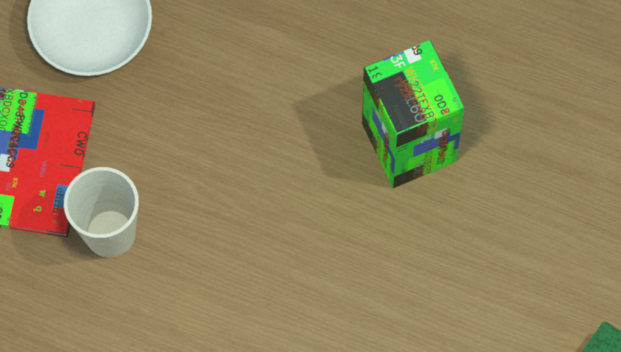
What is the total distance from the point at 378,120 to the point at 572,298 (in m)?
0.239

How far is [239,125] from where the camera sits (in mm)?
2108

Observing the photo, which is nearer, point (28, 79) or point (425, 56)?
point (425, 56)

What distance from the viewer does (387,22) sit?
2.141m

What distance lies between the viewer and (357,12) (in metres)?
2.145

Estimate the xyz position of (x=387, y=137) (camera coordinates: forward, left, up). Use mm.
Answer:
(2003, -68, 34)

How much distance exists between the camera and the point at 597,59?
212.6 cm

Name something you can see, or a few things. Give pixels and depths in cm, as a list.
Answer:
- box (411, 114): 196.2 cm
- bowl (88, 33): 213.6 cm

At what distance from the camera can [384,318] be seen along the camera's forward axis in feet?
6.705

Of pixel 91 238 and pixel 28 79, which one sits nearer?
pixel 91 238

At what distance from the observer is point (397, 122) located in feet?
6.429

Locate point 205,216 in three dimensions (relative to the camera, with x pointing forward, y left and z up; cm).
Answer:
(207.8, 9.6, -3.7)

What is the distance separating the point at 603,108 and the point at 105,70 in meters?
0.461

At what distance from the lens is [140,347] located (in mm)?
2037

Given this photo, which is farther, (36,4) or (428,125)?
(36,4)

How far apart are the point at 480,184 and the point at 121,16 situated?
0.372 meters

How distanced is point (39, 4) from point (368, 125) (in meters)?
0.330

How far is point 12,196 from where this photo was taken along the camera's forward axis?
2076 millimetres
